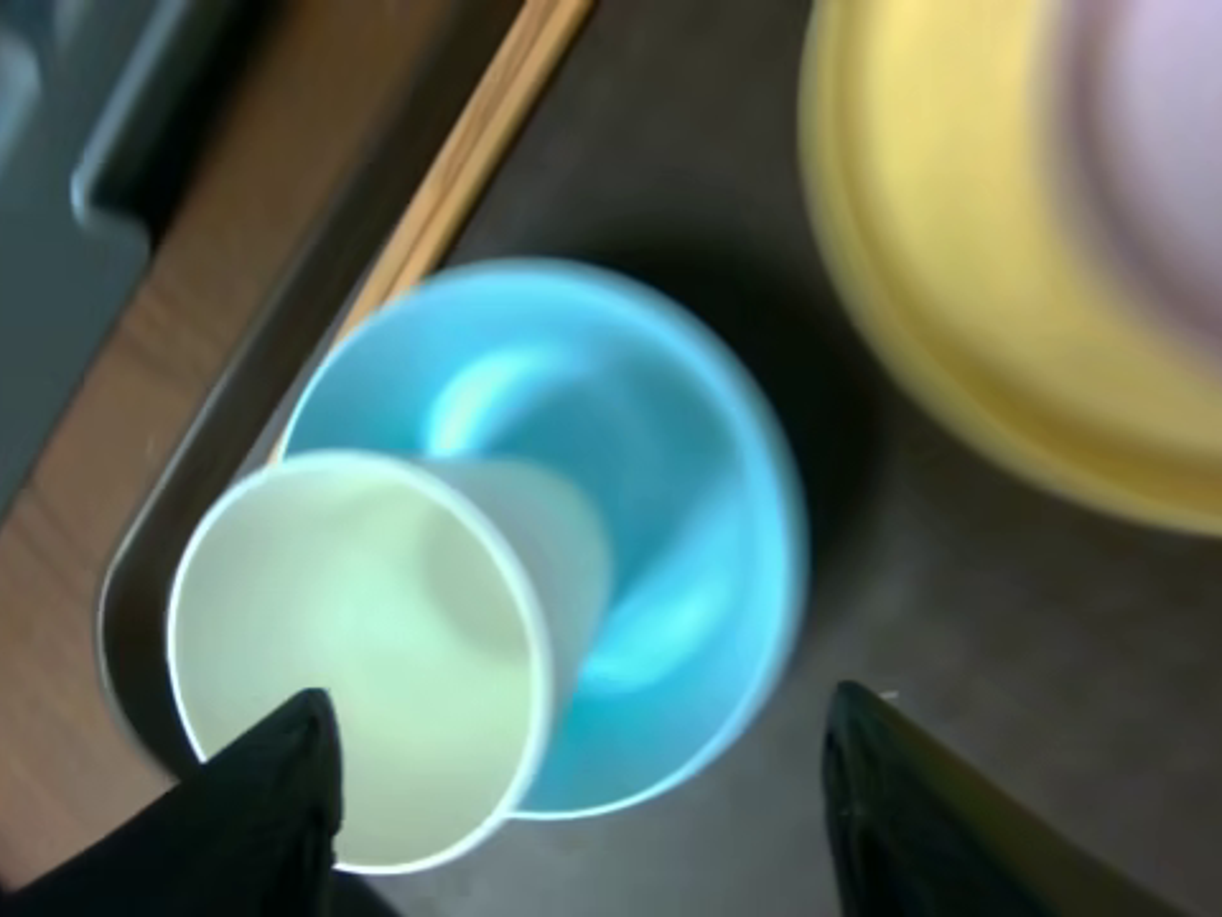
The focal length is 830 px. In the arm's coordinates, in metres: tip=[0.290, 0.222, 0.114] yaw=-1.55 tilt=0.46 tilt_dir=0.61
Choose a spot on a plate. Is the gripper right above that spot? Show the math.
Plate: pixel (530, 360)
Spot straight below the gripper: (691, 575)
Gap right in the image ≈ -0.038 m
Gap up in the image ≈ 0.053 m
Image right, in the arm's axes = (cos(yaw), sin(yaw)) = (cos(-1.55), sin(-1.55)) = (0.021, -1.000)
Image up, in the arm's axes = (-sin(yaw), cos(yaw)) = (1.000, 0.021)
Move = gap right × image right + gap up × image up = -0.038 × (0.021, -1.000) + 0.053 × (1.000, 0.021) = (0.052, 0.039) m
Goal = tip + move = (0.290, 0.222) + (0.052, 0.039) = (0.342, 0.261) m
Length of the move = √(0.052² + 0.039²) = 0.065 m
Lined up (within 0.02 m)? 0.065 ≥ 0.02, so no
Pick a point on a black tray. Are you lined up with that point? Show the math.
Black tray: pixel (1136, 663)
Spot straight below the gripper: (691, 575)
Gap right in the image ≈ 0.102 m
Gap up in the image ≈ -0.017 m
Image right, in the arm's axes = (cos(yaw), sin(yaw)) = (cos(-1.55), sin(-1.55)) = (0.021, -1.000)
Image up, in the arm's axes = (-sin(yaw), cos(yaw)) = (1.000, 0.021)
Move = gap right × image right + gap up × image up = 0.102 × (0.021, -1.000) + (-0.017) × (1.000, 0.021) = (-0.015, -0.102) m
Goal = tip + move = (0.290, 0.222) + (-0.015, -0.102) = (0.275, 0.120) m
Length of the move = √((-0.015)² + (-0.102)²) = 0.103 m
Lined up (within 0.02 m)? 0.103 ≥ 0.02, so no
